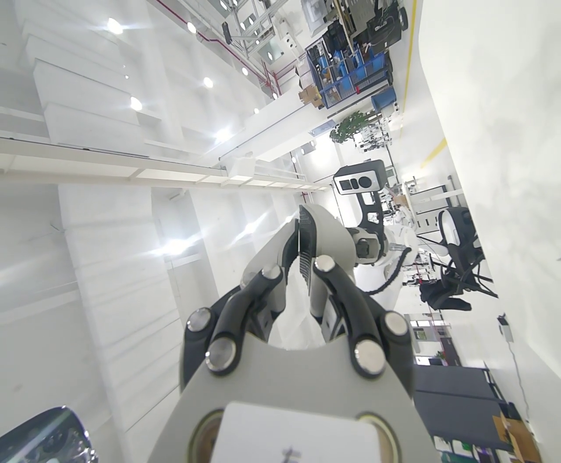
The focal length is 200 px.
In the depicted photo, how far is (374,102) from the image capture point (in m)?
4.781

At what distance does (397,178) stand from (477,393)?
16.220 feet

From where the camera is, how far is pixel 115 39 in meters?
3.515

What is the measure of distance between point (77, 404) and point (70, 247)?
8.203 feet

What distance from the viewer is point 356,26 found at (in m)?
3.130

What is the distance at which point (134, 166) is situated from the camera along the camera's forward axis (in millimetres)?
3650

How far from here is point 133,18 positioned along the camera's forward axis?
377.7cm

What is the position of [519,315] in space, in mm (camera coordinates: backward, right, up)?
(-315, 359, -159)

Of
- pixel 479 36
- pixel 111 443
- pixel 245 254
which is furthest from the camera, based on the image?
pixel 245 254

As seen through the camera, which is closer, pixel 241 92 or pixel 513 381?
pixel 513 381

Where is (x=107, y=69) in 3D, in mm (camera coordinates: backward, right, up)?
(-3398, -3324, 2566)

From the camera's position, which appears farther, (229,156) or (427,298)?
(229,156)

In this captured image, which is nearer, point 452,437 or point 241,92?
point 452,437

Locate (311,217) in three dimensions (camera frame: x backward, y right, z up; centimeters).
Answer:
(-10.7, 0.8, -0.1)

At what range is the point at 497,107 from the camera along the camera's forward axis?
0.726 feet

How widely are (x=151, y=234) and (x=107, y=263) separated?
828mm

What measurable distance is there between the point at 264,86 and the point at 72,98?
16.281ft

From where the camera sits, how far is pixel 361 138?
609.5 cm

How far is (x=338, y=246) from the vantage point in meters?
0.101

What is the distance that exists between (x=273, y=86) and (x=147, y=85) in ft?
12.487

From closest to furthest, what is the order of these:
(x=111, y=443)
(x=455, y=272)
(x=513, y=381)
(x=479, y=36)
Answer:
(x=479, y=36)
(x=455, y=272)
(x=513, y=381)
(x=111, y=443)

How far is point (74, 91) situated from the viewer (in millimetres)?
3096

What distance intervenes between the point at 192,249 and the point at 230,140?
3425 mm
